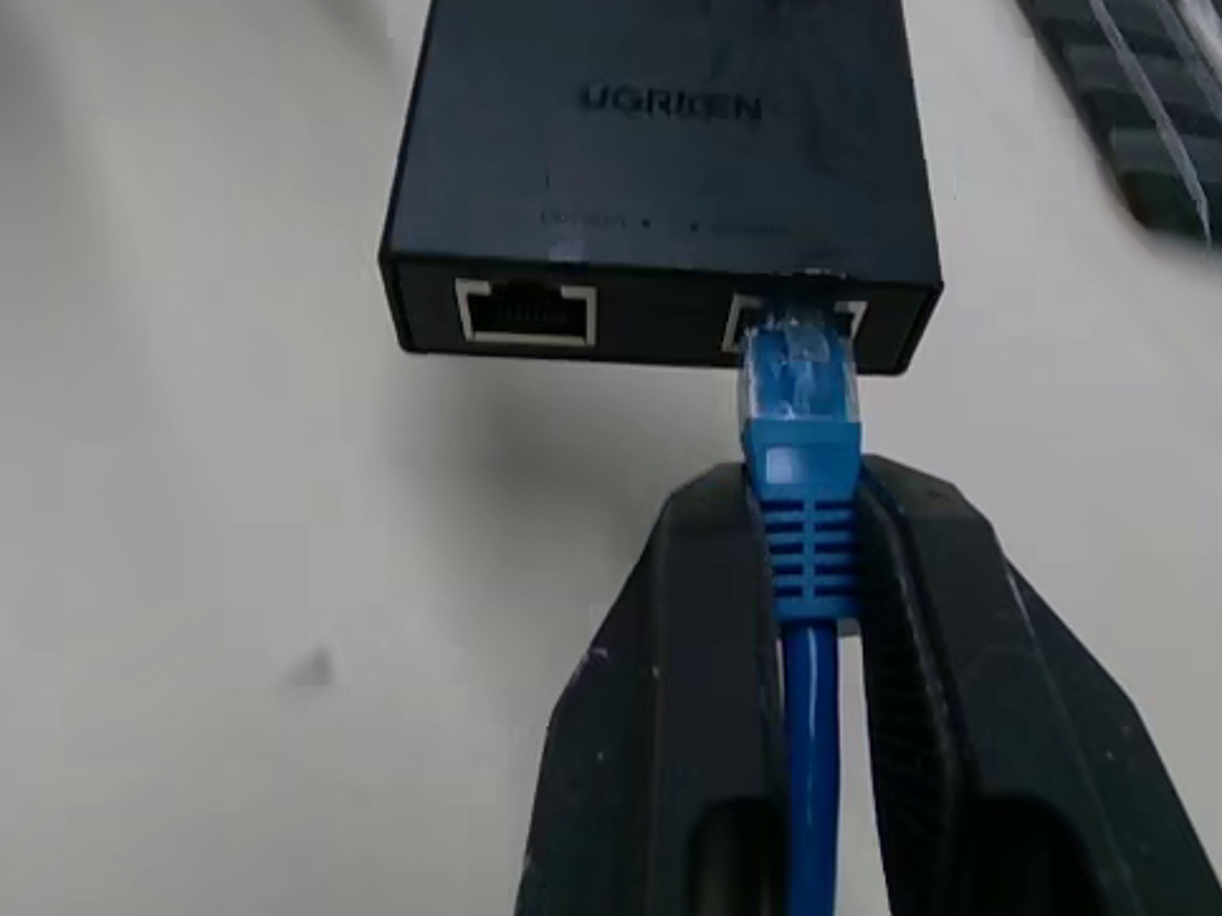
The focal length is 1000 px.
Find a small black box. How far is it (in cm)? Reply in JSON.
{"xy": [651, 155], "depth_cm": 10.9}
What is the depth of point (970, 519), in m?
0.081
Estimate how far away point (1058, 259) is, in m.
0.304
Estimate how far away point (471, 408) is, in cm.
16.9
